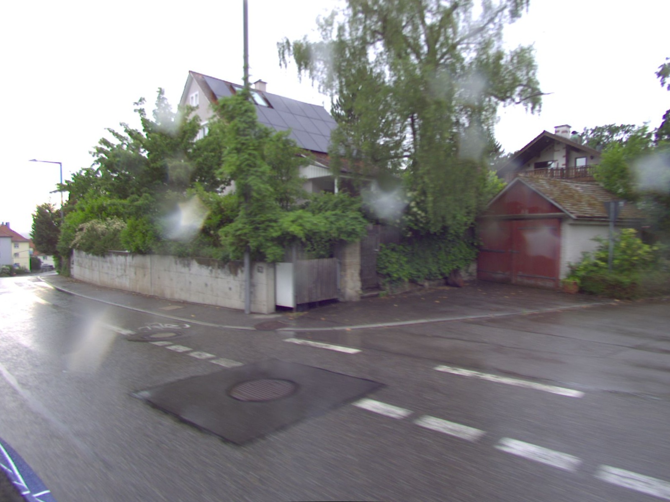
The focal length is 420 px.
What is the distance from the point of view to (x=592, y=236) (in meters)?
13.7

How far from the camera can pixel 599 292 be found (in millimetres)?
12165

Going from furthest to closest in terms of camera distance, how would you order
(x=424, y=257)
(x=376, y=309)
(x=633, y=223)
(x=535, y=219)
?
(x=633, y=223) > (x=535, y=219) > (x=424, y=257) > (x=376, y=309)

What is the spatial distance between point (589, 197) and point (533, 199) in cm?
239

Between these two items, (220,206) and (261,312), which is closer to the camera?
(261,312)

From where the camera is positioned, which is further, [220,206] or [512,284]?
[512,284]

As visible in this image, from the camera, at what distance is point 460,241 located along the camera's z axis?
14849mm

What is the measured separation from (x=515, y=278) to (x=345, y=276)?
717 centimetres

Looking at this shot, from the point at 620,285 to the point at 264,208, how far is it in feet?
32.9

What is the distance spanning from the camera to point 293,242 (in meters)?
9.50

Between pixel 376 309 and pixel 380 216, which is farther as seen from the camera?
pixel 380 216

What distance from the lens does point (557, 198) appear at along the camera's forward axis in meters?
13.4

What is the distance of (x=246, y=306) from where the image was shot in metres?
10.1

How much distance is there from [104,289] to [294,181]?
9337mm

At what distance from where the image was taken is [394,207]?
1212 cm

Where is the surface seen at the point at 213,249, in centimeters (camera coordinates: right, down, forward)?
(-352, -4, 1217)

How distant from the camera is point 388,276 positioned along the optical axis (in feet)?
37.9

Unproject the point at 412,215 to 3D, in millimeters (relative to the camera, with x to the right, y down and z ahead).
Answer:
(2324, -1050, 12520)

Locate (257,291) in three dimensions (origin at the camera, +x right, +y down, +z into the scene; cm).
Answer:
(-185, 95, 1004)

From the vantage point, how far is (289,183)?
13977mm

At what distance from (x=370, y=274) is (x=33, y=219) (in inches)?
1237

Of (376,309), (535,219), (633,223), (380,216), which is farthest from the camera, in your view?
(633,223)

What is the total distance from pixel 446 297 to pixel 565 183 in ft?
24.6
